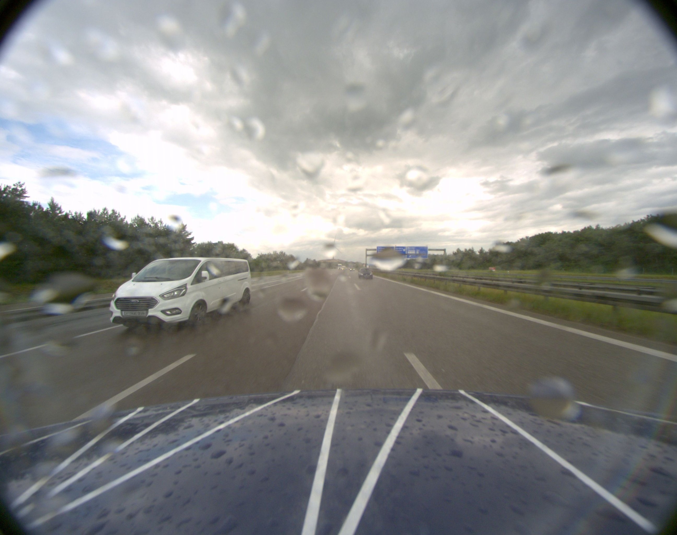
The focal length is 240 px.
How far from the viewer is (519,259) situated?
78160 mm

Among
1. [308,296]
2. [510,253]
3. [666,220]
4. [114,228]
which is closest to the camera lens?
[308,296]

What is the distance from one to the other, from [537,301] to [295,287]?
1610 centimetres

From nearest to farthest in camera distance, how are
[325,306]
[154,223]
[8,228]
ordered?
[325,306] → [8,228] → [154,223]

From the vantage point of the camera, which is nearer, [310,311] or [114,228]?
[310,311]

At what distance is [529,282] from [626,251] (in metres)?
55.7

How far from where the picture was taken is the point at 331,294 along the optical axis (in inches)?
579

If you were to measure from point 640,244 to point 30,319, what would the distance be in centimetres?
7010

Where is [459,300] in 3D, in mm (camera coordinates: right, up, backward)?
(5550, -1383, -11043)

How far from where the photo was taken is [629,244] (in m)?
41.6

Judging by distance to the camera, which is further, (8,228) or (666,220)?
(666,220)

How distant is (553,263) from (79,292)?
9499 centimetres

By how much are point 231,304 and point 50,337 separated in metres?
4.39

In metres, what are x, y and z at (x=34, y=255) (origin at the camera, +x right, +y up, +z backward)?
(-26.27, 1.29, -20.46)

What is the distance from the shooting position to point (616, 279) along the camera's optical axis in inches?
1368

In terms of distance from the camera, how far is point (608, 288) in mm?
9272

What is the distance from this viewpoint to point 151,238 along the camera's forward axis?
32.0m

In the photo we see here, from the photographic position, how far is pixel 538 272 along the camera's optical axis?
4981 centimetres

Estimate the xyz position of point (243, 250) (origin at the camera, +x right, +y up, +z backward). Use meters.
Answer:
(-26.87, 5.49, -66.09)

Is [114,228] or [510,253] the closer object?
[114,228]

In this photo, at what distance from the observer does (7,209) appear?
705 inches

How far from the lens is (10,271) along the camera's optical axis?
17.5m

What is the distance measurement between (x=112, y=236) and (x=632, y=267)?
78.5 metres
